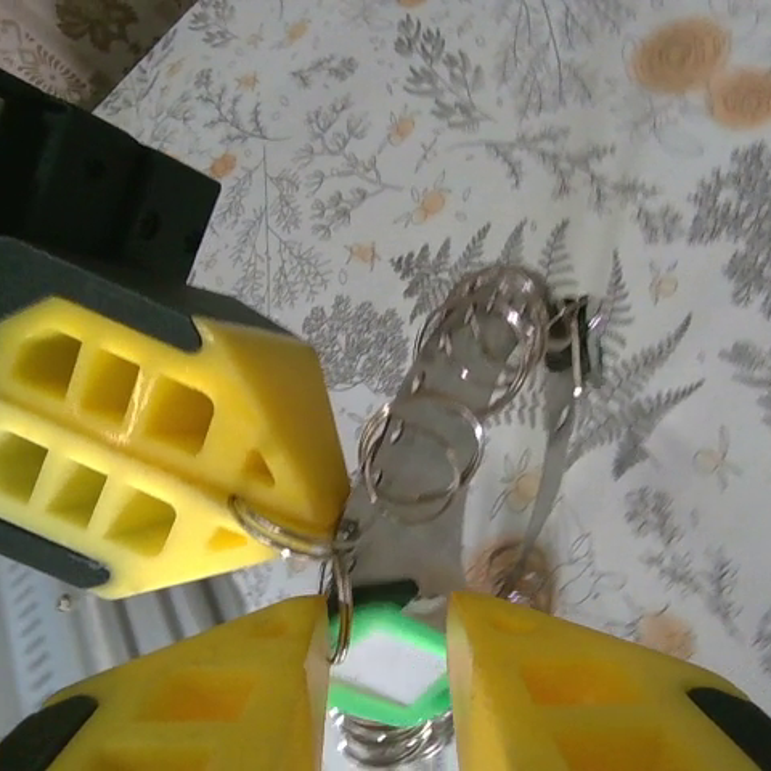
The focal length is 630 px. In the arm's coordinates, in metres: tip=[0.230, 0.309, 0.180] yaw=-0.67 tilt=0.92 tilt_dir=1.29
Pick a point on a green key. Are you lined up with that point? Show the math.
Green key: pixel (376, 640)
Spot straight below the gripper: (434, 625)
Gap right in the picture ≈ -0.011 m
Gap up in the picture ≈ -0.002 m
Picture right, in the arm's axes = (cos(yaw), sin(yaw)) = (cos(-0.67), sin(-0.67)) = (0.784, -0.621)
Picture up, in the arm's axes = (-sin(yaw), cos(yaw)) = (0.621, 0.784)
Move = gap right × picture right + gap up × picture up = -0.011 × (0.784, -0.621) + (-0.002) × (0.621, 0.784) = (-0.010, 0.005) m
New position = tip + move = (0.230, 0.309) + (-0.010, 0.005) = (0.220, 0.314) m
Length of the move = √((-0.010)² + 0.005²) = 0.011 m
Lined up (within 0.02 m)? 0.011 < 0.02, so yes
